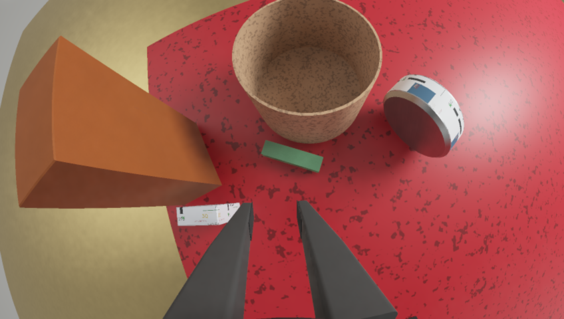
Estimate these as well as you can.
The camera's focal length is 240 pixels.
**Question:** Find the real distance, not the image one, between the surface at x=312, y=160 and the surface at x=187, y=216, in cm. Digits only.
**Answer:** 13

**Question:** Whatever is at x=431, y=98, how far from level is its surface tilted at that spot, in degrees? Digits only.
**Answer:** 13

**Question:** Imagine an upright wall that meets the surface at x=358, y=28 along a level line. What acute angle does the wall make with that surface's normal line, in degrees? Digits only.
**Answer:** 90

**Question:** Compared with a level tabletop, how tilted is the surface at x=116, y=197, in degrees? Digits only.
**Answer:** 90

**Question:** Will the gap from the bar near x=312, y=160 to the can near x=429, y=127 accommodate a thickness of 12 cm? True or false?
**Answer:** false

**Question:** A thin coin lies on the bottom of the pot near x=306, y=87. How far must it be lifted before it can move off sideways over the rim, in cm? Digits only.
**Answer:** 9

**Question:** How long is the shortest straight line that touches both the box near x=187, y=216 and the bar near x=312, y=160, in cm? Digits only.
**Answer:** 6

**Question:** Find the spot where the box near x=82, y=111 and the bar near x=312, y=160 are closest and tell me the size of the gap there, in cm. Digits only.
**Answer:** 6

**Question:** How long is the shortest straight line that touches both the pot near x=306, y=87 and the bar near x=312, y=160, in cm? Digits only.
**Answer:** 1

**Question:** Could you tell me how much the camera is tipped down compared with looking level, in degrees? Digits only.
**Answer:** 79

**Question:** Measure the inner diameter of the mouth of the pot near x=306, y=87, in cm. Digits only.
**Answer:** 12

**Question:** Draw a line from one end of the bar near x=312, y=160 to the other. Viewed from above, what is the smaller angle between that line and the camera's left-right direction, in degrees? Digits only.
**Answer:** 18

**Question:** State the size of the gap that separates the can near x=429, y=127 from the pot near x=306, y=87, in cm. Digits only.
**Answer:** 2

